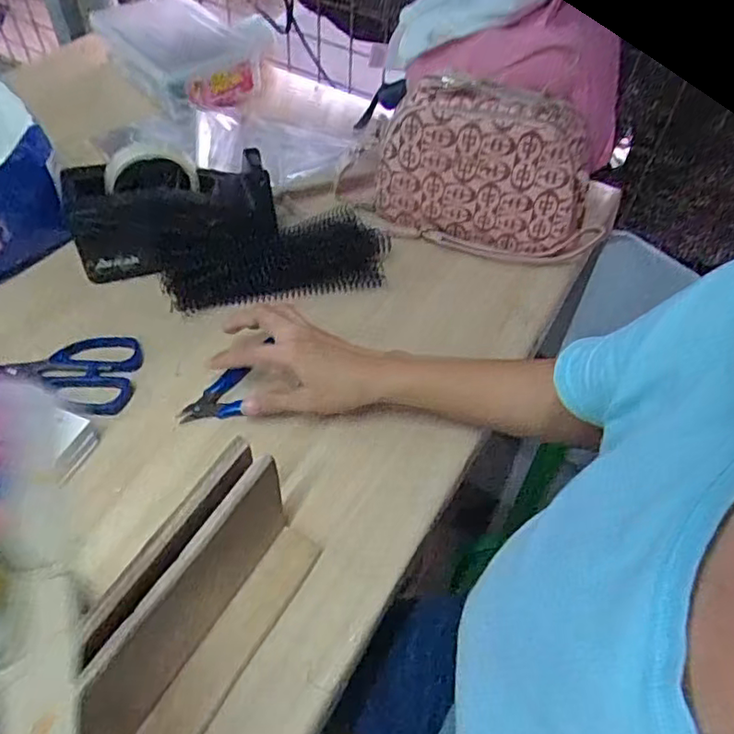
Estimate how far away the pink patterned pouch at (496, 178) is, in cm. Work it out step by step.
Endpoints: (373, 180), (591, 180)
Real size: about 23.4 cm
Apparent size = 591 - 373 = 218 px
Focal length: about 630 px
Depth = focal length * real size / apparent size = 630 * 23.4 / 218 = 67.6 cm
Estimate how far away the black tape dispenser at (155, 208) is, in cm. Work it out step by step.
Endpoints: (70, 228), (272, 193)
Real size: about 20.4 cm
Apparent size = sqrt((272 - 70)^2 + (228 - 193)^2) = 205 px
Depth = focal length * real size / apparent size = 630 * 20.4 / 205 = 62.7 cm
